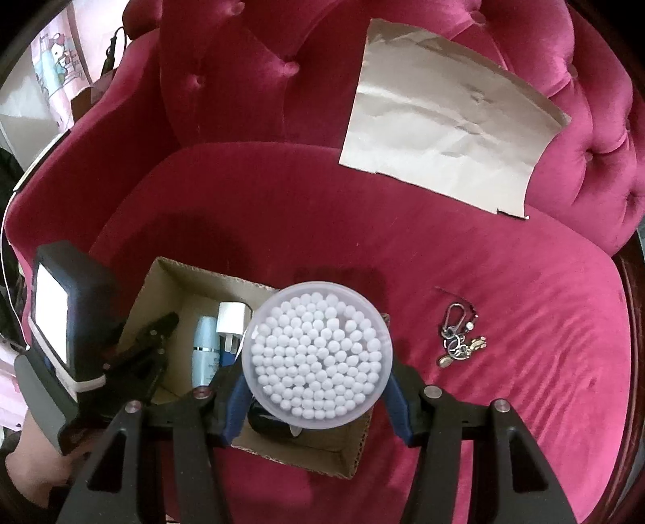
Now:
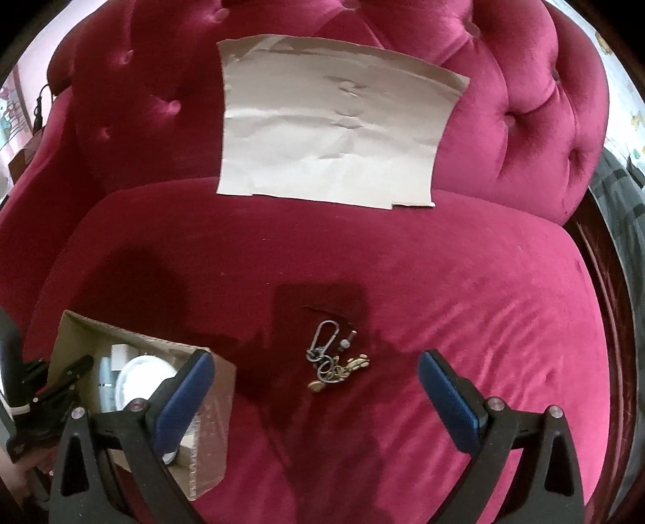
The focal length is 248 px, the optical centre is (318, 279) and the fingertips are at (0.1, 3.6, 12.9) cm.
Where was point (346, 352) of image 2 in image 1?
[470, 333]
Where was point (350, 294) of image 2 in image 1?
[470, 283]
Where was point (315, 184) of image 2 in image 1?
[434, 176]
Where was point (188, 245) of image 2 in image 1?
[313, 210]
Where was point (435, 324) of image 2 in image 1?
[525, 321]
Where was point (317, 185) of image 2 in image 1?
[436, 177]
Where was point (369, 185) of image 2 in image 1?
[479, 188]
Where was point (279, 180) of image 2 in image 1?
[402, 164]
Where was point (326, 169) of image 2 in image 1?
[445, 165]
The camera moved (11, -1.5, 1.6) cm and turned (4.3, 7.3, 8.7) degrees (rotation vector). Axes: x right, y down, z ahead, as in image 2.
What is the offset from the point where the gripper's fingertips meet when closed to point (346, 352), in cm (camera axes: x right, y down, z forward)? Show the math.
Same point in image 1: (470, 333)
Lens distortion: too large to triangulate
Depth ≈ 22.3 cm
Right of the camera ≈ 2.6 cm
Down from the camera ≈ 6.8 cm
Offset = (right, down, depth) - fingertips = (2.6, 6.8, 22.3) - (0.1, 3.6, 12.9) = (2.5, 3.2, 9.4) cm
Between the fingers? no
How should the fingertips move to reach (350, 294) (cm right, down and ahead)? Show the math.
Same point in image 1: (470, 283)
Lens distortion: too large to triangulate
Depth ≈ 25.2 cm
Right of the camera = (x - centre x) · depth / focal length = (350 - 318) · 25.2 / 248 = 3.3 cm
Down from the camera = (y - centre y) · depth / focal length = (294 - 279) · 25.2 / 248 = 1.5 cm
Offset = (right, down, depth) - fingertips = (3.3, 1.5, 25.2) - (0.1, 3.6, 12.9) = (3.2, -2.1, 12.3) cm
Between the fingers? no
